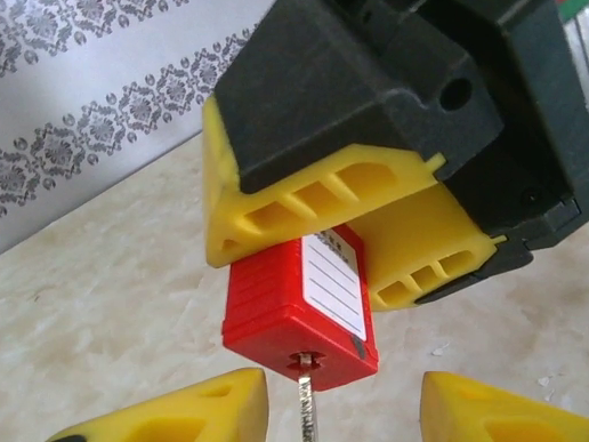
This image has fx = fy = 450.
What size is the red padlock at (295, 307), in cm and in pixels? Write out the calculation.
Real size ~ 3.3 cm
Edges: (286, 242), (305, 380)
Size in pixels = sqrt((305 - 286)**2 + (380 - 242)**2) = 139 px
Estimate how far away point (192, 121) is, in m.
0.673
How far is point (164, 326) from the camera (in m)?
0.395
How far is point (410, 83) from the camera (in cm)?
7.7
